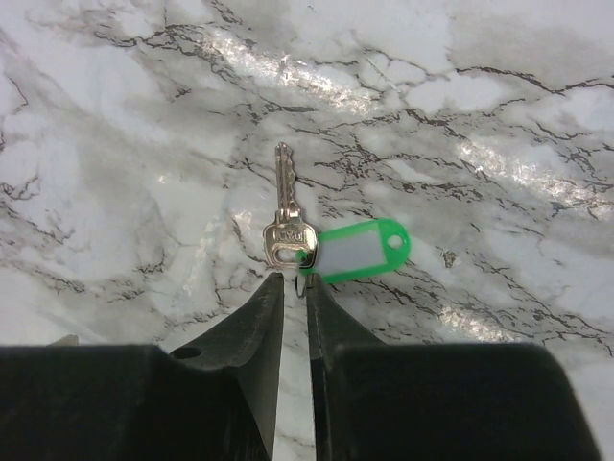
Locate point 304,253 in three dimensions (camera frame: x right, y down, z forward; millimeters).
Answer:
(-2, 9, 165)

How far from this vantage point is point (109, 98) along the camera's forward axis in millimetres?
170

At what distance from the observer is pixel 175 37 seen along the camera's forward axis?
157mm

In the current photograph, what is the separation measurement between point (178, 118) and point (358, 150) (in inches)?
3.15

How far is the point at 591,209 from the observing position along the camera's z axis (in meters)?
0.137

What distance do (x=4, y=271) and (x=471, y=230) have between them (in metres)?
0.242

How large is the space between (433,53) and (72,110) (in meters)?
0.162

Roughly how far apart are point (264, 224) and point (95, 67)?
4.11 inches

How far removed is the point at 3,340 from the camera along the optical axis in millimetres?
219

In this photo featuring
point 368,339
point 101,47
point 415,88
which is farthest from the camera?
point 101,47

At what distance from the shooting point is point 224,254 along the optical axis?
0.174 metres

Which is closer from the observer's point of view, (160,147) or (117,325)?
(160,147)

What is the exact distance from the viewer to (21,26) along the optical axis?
0.563 feet

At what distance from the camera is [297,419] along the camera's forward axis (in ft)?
0.608

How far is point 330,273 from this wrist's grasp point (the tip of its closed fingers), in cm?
2.2

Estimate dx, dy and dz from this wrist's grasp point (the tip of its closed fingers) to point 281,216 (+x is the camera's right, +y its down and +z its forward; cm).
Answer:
(-0.6, -2.7, 1.4)

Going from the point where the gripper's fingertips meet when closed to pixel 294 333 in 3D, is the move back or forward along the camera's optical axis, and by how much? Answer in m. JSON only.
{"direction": "forward", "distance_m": 0.026}

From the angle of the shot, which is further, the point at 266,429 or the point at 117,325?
the point at 117,325

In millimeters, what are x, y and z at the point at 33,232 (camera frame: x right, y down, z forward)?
(-146, 0, 197)

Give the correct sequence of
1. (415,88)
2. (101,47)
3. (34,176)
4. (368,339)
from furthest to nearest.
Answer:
(34,176), (101,47), (415,88), (368,339)

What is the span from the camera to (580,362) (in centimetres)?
15.0

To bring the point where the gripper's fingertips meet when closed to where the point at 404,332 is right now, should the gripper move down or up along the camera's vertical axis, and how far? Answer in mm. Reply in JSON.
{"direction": "down", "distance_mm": 24}

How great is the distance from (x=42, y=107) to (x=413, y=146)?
174 mm

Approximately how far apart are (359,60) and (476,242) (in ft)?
0.277

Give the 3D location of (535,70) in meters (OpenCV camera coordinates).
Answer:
(0.080, -0.057, 0.131)

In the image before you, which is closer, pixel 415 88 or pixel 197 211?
pixel 415 88

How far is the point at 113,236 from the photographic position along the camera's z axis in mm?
186
